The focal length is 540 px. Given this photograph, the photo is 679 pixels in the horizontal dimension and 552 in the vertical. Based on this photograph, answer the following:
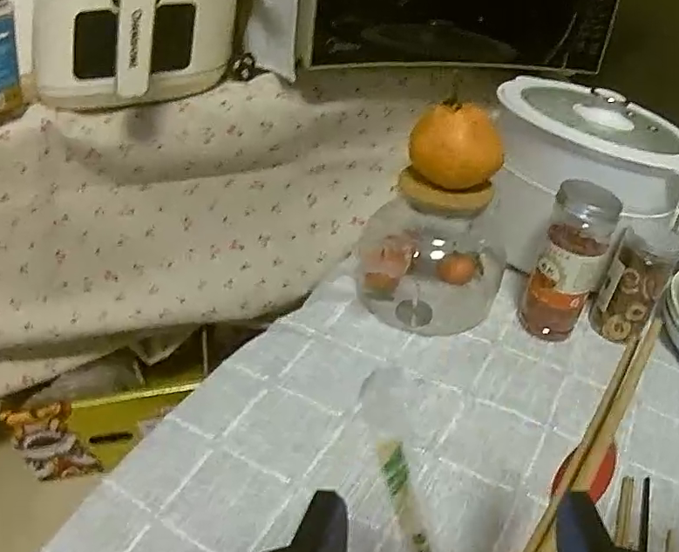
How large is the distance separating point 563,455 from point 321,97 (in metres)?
0.455

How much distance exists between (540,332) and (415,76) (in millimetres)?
356

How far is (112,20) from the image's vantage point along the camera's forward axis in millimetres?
455

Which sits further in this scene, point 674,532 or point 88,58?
point 88,58

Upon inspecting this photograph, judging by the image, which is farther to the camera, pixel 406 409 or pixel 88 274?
pixel 88 274

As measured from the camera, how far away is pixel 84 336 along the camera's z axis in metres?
0.560

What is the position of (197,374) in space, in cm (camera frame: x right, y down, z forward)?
(-19.1, 12.3, 68.8)

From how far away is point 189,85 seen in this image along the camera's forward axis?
0.548 m

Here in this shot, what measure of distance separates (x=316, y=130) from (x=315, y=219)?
117 mm

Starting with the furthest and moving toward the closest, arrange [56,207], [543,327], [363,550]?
[56,207] > [543,327] > [363,550]

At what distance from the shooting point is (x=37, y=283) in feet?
1.761

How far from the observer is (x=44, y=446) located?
55.8 centimetres

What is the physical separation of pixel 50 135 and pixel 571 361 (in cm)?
56.4

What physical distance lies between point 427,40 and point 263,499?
0.494 meters

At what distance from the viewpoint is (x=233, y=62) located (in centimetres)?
59.5

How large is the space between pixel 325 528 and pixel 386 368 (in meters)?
0.342

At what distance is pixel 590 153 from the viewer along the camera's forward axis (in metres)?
0.433

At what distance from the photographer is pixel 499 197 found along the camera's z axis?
531 mm

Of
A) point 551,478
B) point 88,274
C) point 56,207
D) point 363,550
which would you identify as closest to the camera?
point 363,550

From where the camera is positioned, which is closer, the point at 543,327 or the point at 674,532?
the point at 674,532

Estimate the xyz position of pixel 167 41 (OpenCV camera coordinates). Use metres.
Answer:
(-0.185, -0.245, 0.499)

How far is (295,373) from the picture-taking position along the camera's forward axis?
43.0 centimetres

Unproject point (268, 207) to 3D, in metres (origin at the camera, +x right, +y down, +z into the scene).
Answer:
(-0.087, -0.083, 0.646)
